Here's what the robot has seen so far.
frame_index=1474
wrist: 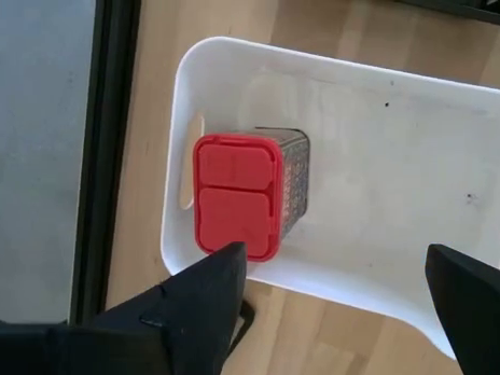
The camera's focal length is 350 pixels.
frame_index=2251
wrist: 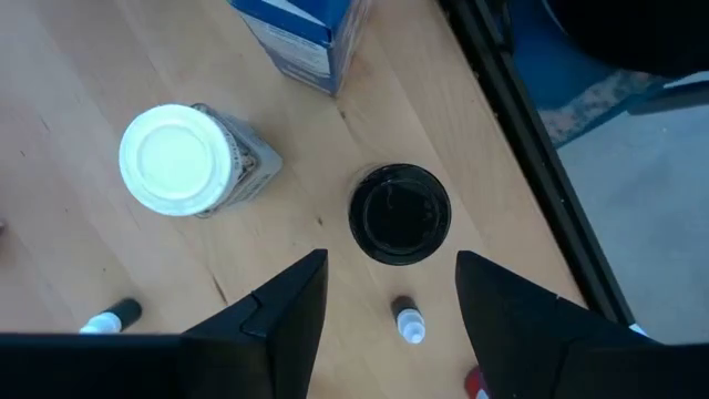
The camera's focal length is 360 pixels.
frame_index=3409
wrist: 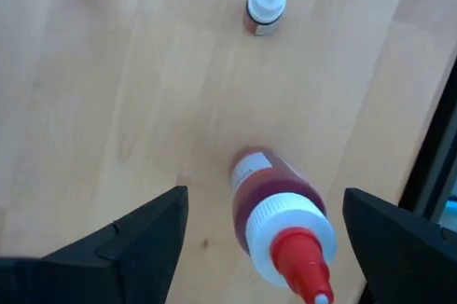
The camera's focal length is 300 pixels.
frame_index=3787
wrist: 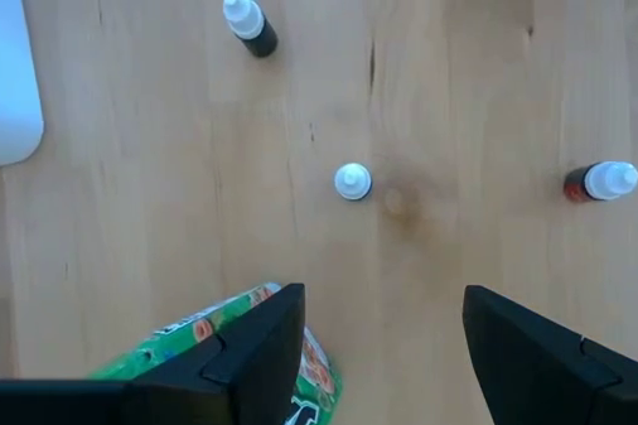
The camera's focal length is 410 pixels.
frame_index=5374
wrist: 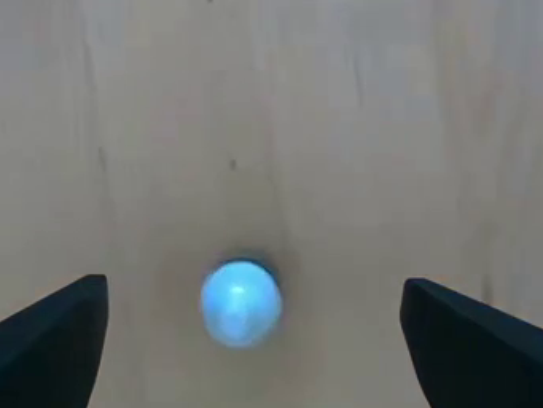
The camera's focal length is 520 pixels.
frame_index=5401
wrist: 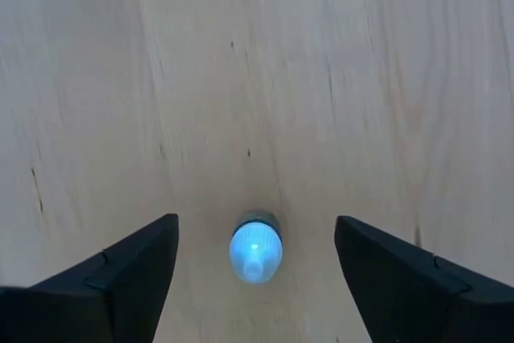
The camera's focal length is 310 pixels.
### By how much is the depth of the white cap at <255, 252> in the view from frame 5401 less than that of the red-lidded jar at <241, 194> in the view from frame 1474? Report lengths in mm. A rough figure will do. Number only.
85

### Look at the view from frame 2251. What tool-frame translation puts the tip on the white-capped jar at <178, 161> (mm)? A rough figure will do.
82 to the left; 22 up; 44 forward

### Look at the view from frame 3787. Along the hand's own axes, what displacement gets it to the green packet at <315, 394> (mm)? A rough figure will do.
25 to the left; 86 down; 61 forward

